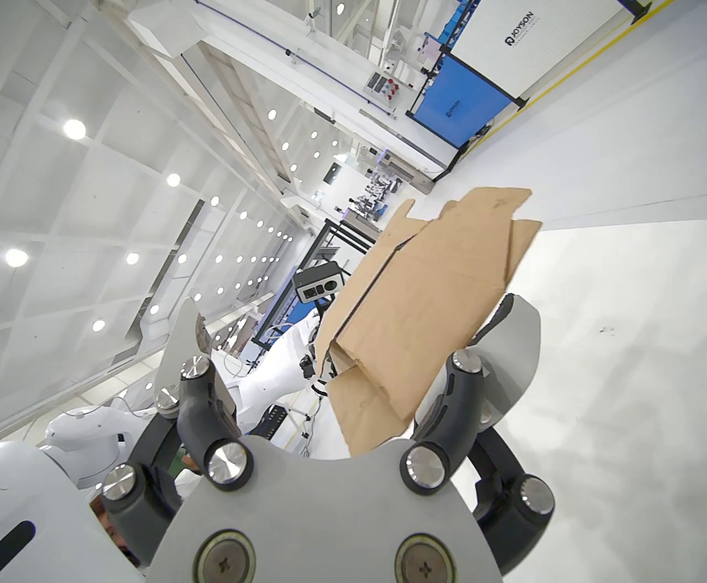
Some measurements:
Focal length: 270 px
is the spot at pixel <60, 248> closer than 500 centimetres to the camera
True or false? True
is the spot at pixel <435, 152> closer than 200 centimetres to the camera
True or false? False
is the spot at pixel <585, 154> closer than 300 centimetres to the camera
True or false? True
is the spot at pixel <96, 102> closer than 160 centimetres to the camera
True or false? False
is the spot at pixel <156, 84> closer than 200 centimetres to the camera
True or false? False
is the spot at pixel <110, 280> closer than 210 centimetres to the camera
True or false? False
